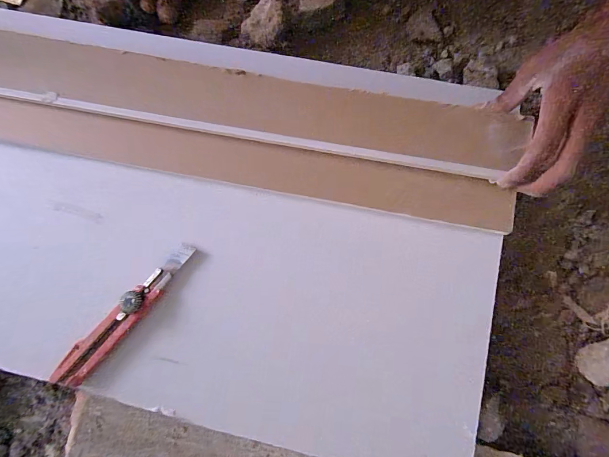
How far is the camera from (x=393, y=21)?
1.307ft

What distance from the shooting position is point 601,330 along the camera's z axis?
35.0cm

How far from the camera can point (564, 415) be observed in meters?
0.335

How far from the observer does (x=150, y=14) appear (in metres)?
0.398

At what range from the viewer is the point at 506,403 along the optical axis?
0.329 metres

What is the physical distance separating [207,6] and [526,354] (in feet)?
1.828

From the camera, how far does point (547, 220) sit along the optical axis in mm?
371

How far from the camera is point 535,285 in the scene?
36.4cm

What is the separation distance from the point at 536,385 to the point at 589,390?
5.7 cm

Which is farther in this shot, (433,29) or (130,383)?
(433,29)

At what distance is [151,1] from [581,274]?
601 millimetres

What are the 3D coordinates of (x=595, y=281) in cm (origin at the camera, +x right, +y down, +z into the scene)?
(32.7, 5.9, 36.2)

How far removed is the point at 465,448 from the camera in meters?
0.294

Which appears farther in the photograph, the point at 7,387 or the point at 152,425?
the point at 7,387

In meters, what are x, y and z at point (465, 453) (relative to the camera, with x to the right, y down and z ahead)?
(0.147, 0.204, 0.293)

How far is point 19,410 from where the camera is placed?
0.357 metres

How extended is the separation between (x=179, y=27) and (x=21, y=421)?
491 millimetres

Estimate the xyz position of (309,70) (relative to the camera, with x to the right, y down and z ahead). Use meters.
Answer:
(0.007, -0.191, 0.390)

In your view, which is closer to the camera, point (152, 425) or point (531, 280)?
point (152, 425)

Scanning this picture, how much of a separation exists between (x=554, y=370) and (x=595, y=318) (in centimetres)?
7.6

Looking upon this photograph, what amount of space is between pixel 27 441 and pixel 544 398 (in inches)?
21.61
